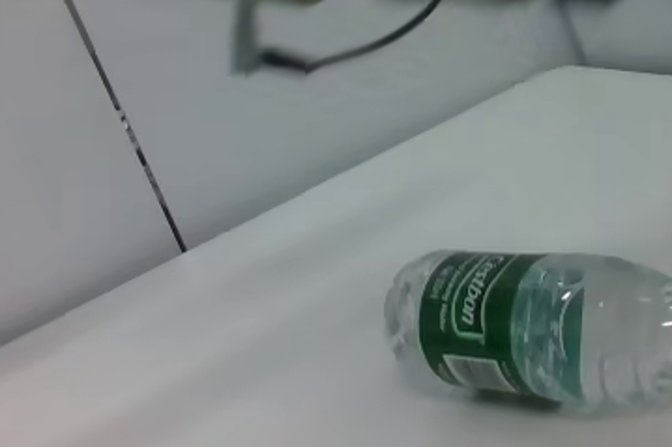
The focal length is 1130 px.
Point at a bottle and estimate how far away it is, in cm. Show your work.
Location: (571, 331)
Edges: (581, 410), (586, 255)
Apparent size = √((586 − 581)² + (410 − 255)²) = 155 px
Actual size ≈ 6.1 cm
Distance from the camera = focal length × actual size / apparent size = 1130 × 6.1 / 155 = 44.5 cm
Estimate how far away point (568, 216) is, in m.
0.668
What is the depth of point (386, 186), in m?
0.845
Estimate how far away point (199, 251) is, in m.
0.859
